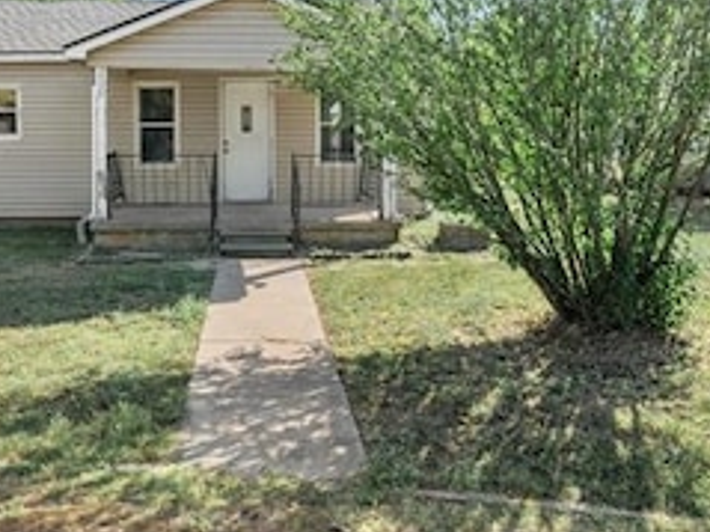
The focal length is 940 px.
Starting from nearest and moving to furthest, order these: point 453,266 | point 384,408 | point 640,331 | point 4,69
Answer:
point 384,408 → point 640,331 → point 453,266 → point 4,69

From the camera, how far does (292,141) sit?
14739 millimetres

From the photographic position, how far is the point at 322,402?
19.6 ft

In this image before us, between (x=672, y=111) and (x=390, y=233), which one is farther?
(x=390, y=233)

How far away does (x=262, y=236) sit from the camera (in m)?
12.4

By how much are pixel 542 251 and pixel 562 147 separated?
106cm

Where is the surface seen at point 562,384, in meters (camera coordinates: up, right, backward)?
(-0.72, 1.28, -6.27)

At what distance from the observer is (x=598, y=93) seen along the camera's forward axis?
6.07 meters

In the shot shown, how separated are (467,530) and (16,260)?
8.54 meters

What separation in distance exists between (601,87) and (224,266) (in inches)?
238

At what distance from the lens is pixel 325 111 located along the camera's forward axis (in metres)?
14.6

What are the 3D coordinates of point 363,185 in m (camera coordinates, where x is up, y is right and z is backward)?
(1.31, 0.10, -14.87)

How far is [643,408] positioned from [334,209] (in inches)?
336

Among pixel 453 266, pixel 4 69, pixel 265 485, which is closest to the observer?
pixel 265 485

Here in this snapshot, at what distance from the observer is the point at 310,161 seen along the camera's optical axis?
48.1ft

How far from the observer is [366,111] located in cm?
698

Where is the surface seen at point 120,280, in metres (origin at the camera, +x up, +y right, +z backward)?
(-0.15, -2.54, -9.93)

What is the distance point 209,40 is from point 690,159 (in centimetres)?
746

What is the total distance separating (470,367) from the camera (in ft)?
21.9

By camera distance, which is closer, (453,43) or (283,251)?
(453,43)

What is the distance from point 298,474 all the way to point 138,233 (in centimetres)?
806

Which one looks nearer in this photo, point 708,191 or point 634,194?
point 634,194

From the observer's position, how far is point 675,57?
609 cm
